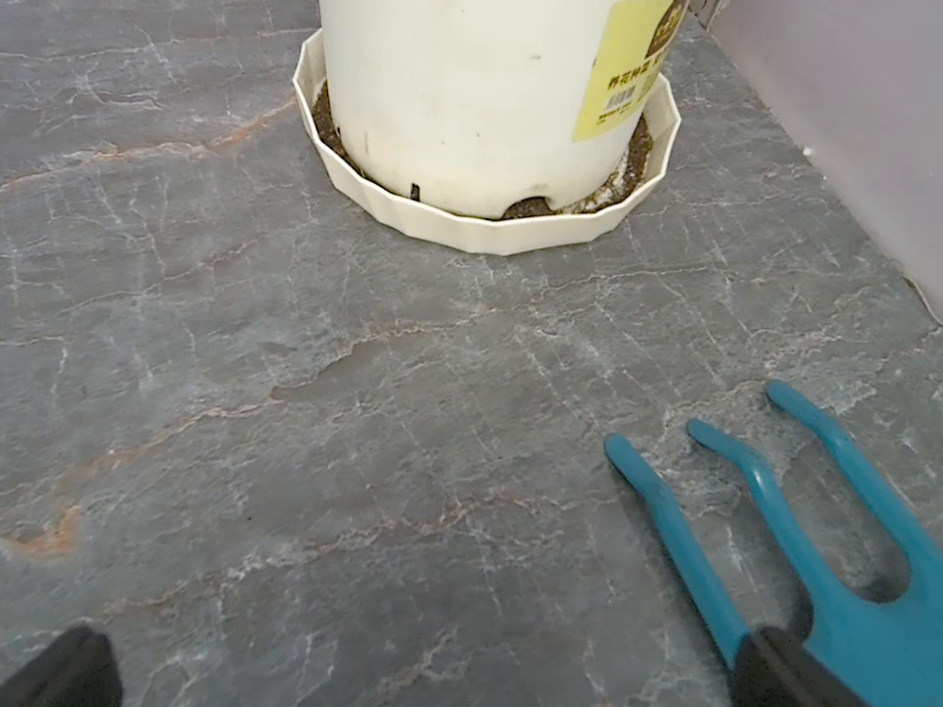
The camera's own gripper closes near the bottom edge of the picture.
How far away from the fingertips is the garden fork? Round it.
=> The fingertips are 14 cm from the garden fork.
